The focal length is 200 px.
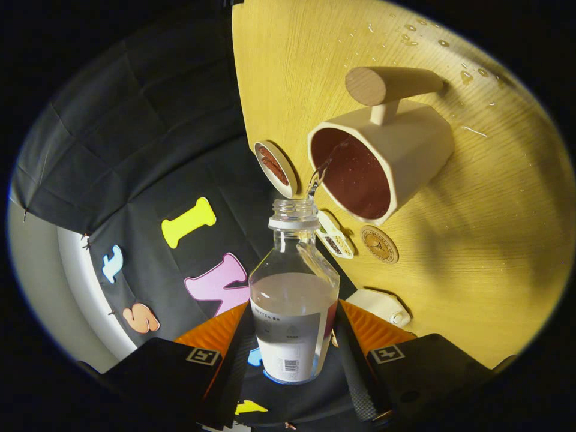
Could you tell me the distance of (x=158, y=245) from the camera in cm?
82.1

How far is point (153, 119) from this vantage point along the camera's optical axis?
2.102 ft

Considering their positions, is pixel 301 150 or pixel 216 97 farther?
pixel 216 97

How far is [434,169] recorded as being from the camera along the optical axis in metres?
0.11

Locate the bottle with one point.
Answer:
(294,299)

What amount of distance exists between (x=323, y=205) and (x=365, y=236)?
150 millimetres

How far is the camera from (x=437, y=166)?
11.2 cm

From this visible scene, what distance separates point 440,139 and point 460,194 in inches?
3.12

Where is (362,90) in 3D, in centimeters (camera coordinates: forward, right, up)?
(6.5, 3.1, 6.4)

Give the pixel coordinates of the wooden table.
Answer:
[484, 252]

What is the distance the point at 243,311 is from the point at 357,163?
16.8 centimetres

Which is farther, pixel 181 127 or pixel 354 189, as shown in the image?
pixel 181 127

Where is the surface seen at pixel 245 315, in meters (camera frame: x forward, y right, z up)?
(0.119, -0.031, -0.079)

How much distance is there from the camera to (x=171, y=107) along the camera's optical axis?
649 mm

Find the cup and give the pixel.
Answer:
(382,161)

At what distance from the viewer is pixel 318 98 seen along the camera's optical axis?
9.21 inches

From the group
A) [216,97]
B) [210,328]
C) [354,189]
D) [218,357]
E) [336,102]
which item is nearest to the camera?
[218,357]

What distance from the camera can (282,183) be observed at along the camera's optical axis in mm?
618

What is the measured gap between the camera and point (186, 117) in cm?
75.3

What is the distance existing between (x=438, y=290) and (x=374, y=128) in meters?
0.31
